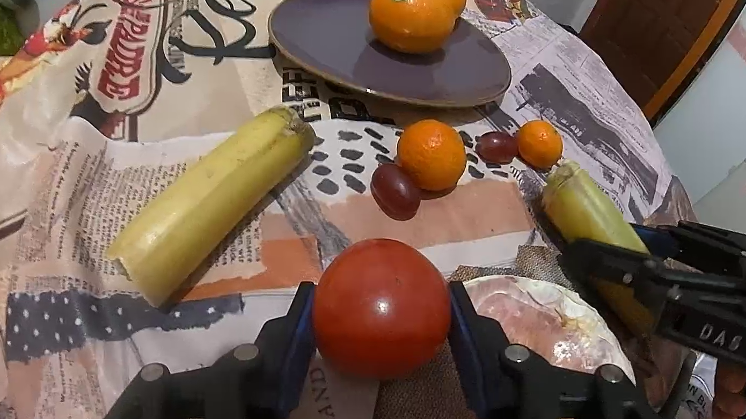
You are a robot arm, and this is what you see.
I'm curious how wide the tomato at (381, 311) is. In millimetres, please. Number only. 43
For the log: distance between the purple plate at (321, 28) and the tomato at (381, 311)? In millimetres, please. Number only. 225
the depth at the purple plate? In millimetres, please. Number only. 230
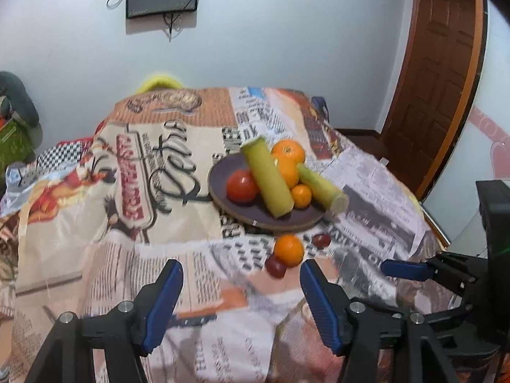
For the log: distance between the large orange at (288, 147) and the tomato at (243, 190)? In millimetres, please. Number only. 132
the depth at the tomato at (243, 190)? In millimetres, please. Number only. 299
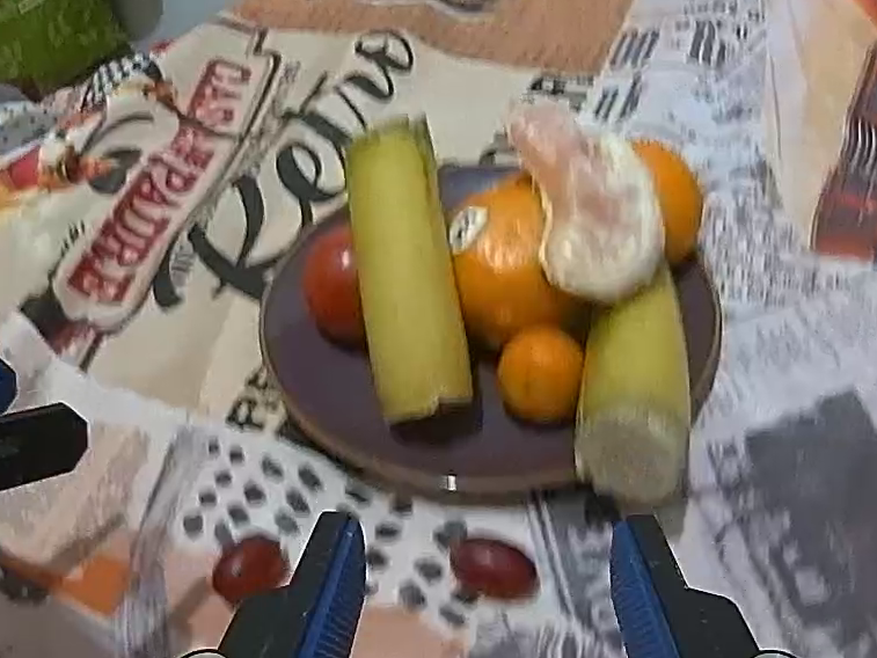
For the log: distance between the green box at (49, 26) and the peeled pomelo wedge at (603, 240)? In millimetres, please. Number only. 1542
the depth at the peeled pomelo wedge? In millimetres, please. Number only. 252
